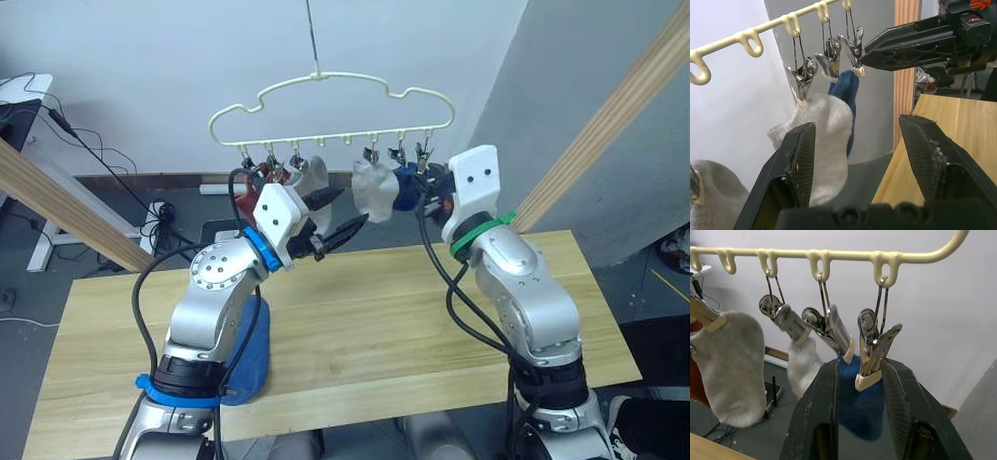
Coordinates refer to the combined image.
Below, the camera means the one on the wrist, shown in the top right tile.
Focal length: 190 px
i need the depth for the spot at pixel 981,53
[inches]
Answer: 5.3 inches
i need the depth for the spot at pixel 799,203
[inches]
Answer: 2.8 inches
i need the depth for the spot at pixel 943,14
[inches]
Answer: 5.4 inches
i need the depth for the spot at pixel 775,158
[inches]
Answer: 2.8 inches
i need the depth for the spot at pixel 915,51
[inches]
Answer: 5.5 inches
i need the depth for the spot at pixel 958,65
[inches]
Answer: 5.7 inches
